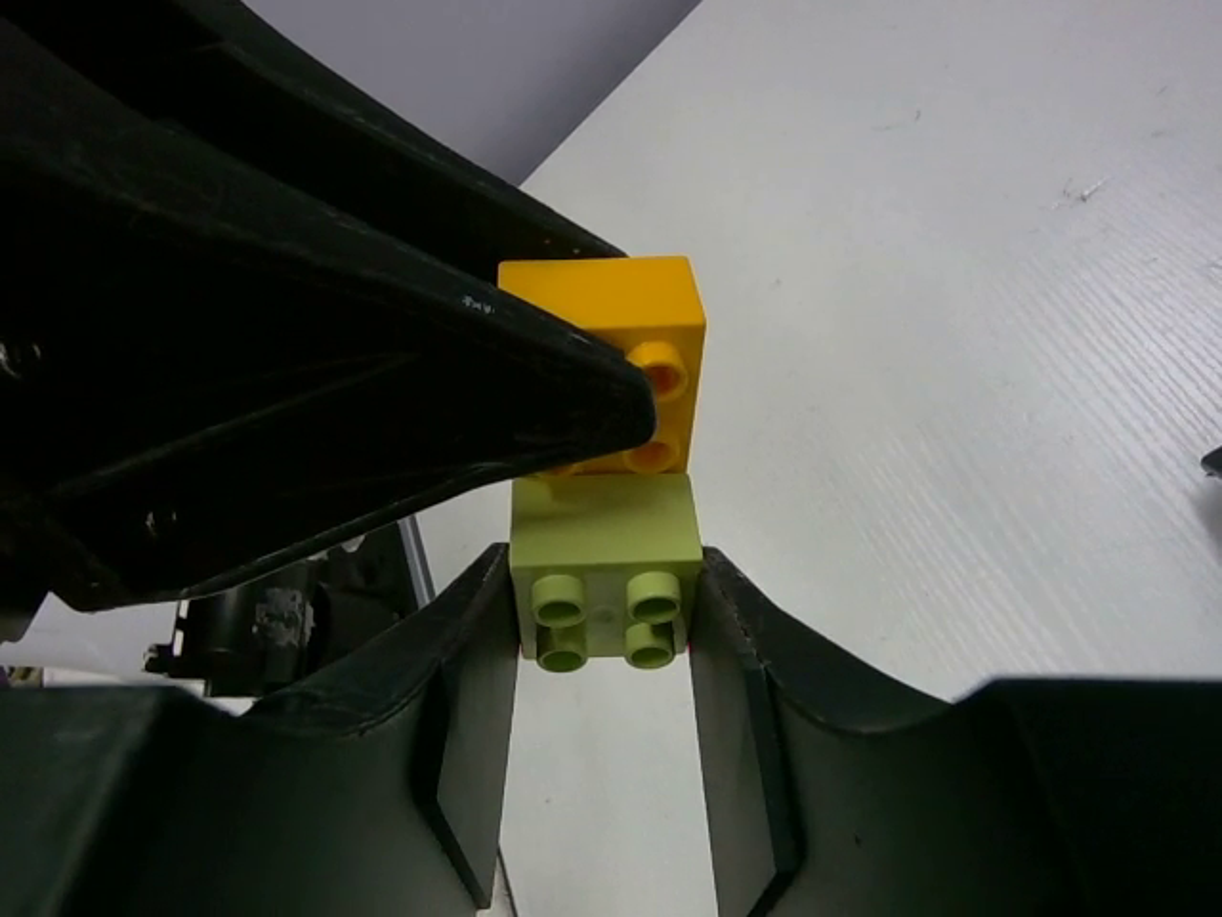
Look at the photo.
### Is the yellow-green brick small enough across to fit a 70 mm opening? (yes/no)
Yes.

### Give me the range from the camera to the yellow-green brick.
129 mm.

